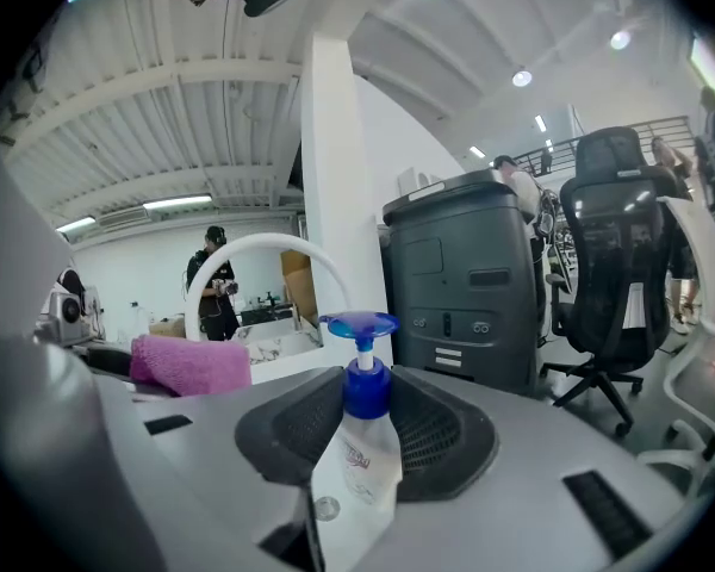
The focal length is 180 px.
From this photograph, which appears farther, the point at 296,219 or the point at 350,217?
the point at 296,219

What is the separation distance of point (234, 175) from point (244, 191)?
768mm

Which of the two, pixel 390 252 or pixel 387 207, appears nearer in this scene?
pixel 387 207

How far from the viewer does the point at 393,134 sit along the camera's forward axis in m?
1.808

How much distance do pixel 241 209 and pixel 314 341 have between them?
12.502 feet

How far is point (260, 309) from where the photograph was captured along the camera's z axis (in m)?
1.551

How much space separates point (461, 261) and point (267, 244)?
548 millimetres

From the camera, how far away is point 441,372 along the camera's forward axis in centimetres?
61.4

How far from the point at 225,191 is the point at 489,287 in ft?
13.065

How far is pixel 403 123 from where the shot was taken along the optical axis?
1.901 m

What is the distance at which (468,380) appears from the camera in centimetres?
53.9

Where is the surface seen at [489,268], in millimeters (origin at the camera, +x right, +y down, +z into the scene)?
(397, -50, 467)

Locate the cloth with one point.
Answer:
[187, 365]

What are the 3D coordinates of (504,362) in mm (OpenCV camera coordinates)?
(473, 255, 460)

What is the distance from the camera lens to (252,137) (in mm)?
1668

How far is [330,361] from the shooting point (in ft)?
2.085

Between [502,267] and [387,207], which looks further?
[387,207]

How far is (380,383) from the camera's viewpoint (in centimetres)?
10.1
